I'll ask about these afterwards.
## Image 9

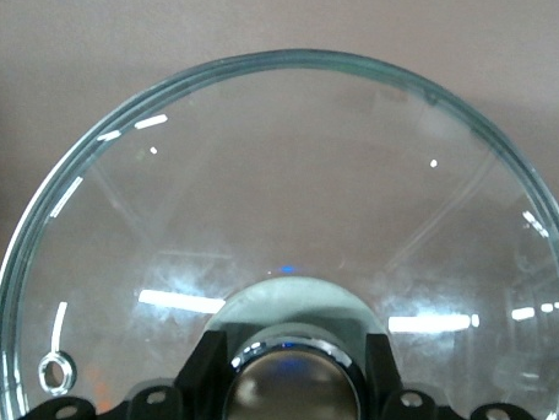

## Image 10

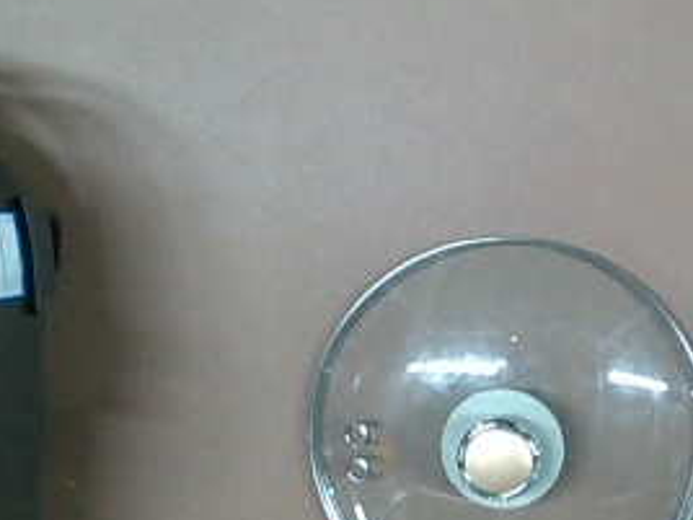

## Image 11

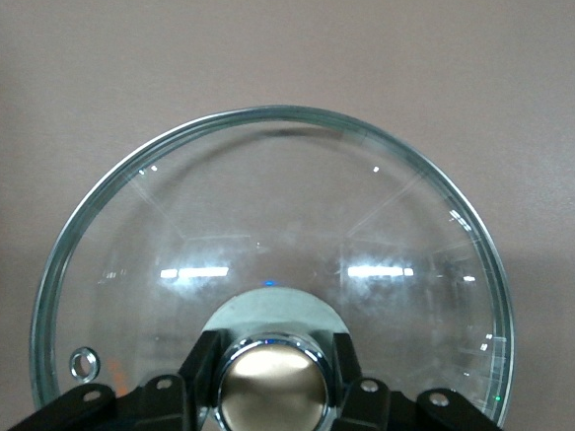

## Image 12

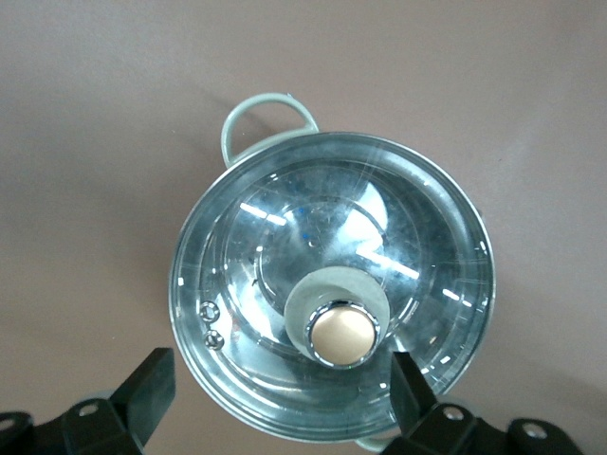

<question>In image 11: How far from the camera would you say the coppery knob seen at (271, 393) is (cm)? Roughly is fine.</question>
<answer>About 13 cm.</answer>
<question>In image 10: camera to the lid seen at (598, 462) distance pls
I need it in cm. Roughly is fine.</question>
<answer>About 58 cm.</answer>
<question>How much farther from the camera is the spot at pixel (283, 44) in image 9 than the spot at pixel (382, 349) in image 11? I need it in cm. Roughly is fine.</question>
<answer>17 cm.</answer>
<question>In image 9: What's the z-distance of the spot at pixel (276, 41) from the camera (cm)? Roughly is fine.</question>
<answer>About 39 cm.</answer>
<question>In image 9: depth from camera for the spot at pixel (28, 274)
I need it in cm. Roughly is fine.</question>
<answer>About 21 cm.</answer>
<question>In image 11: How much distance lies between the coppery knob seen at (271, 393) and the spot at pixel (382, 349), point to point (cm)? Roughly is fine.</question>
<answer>About 11 cm.</answer>
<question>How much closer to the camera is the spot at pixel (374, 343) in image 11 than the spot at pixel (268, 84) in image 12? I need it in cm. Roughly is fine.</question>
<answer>15 cm.</answer>
